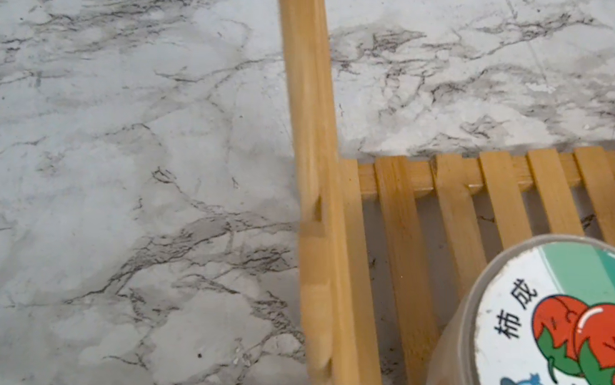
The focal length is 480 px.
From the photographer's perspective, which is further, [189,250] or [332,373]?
[189,250]

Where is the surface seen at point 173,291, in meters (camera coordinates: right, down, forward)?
(-0.066, 0.050, 0.261)

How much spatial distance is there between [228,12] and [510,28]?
0.205 m

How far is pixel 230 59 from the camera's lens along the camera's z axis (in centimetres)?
34.1

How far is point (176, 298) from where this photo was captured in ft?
0.853

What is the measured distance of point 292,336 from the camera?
246mm

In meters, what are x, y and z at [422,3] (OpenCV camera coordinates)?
(0.090, -0.132, 0.367)

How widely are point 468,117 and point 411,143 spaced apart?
0.150ft

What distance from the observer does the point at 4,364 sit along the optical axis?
247mm

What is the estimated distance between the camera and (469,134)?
0.307m

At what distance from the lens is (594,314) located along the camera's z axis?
0.125 meters

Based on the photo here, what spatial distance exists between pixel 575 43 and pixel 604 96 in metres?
0.050

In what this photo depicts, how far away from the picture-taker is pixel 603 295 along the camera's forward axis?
5.03 inches

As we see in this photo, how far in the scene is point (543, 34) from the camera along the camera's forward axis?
35.0 cm

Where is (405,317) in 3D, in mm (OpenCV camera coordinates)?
(50, 59, 231)

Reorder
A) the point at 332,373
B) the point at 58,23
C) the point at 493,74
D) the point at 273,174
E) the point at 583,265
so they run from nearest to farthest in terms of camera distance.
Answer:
the point at 332,373 < the point at 583,265 < the point at 273,174 < the point at 493,74 < the point at 58,23

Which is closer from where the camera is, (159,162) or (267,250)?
(267,250)

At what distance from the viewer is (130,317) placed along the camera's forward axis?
25.6 cm

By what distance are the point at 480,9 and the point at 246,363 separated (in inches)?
11.50

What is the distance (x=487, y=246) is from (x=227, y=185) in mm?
153

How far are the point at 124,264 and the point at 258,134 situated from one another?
0.337ft

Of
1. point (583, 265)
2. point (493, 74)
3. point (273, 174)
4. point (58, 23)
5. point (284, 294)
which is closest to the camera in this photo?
point (583, 265)

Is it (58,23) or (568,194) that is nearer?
(568,194)
